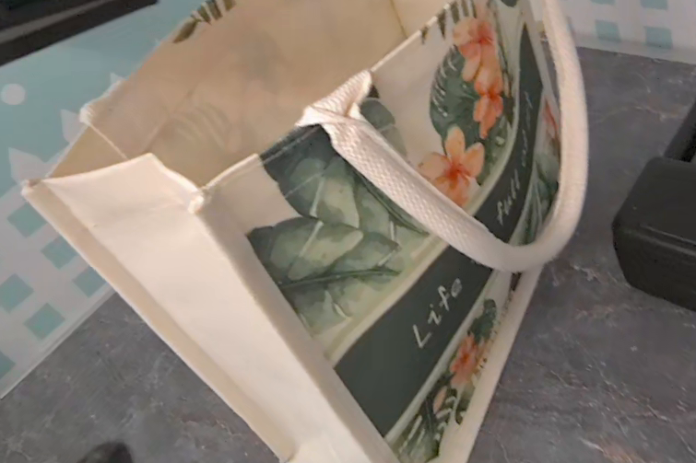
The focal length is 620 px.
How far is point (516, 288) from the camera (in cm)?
46.3
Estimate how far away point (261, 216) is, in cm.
24.9
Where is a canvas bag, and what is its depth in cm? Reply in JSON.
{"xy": [317, 189], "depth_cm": 26.5}
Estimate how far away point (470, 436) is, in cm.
40.0
